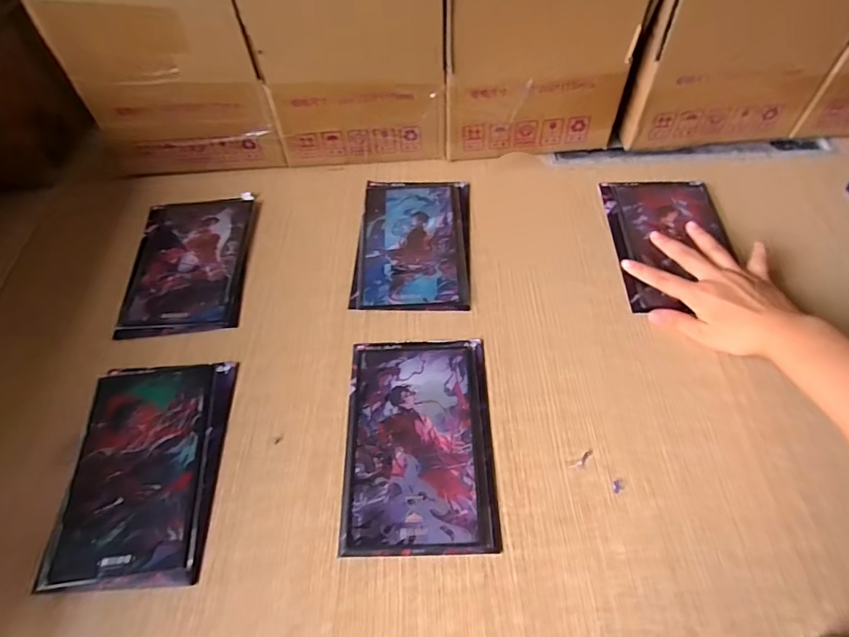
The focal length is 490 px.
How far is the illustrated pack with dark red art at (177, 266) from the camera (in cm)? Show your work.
Opposite edges: (183, 202), (183, 333)
Real size ≈ 14.5 cm
Size in pixels = 333 − 202 = 131 px
Depth = focal length × real size ÷ size in pixels = 490 × 14.5 ÷ 131 = 54.2 cm
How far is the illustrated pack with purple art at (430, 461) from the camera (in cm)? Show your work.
Opposite edges: (419, 342), (419, 555)
Real size ≈ 18.2 cm
Size in pixels = 555 − 342 = 213 px
Depth = focal length × real size ÷ size in pixels = 490 × 18.2 ÷ 213 = 41.9 cm
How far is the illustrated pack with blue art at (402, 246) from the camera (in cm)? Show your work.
Opposite edges: (409, 182), (409, 310)
Real size ≈ 14.2 cm
Size in pixels = 310 − 182 = 128 px
Depth = focal length × real size ÷ size in pixels = 490 × 14.2 ÷ 128 = 54.4 cm
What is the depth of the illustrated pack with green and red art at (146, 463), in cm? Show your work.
Opposite edges: (157, 367), (114, 589)
Real size ≈ 19.2 cm
Size in pixels = √((157 − 114)² + (589 − 367)²) = 226 px
Depth = focal length × real size ÷ size in pixels = 490 × 19.2 ÷ 226 = 41.6 cm
